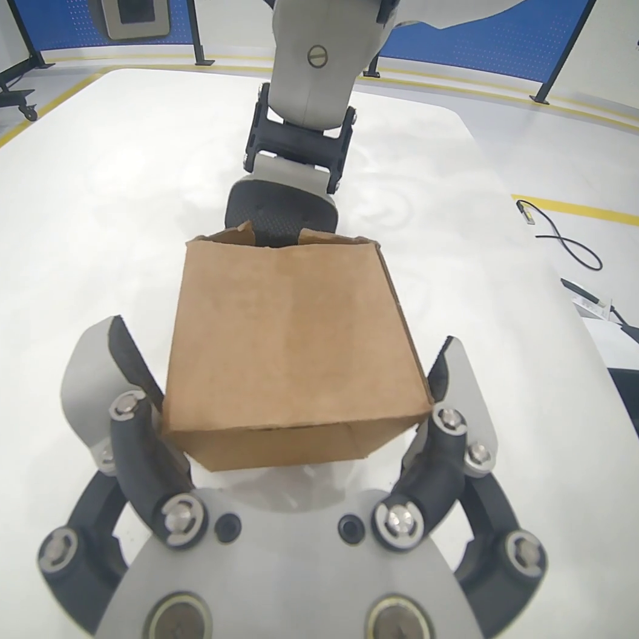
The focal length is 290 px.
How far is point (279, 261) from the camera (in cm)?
11.6
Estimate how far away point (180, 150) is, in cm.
31.9
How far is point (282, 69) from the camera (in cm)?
12.0
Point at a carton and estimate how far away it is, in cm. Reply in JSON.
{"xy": [285, 290], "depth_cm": 10.6}
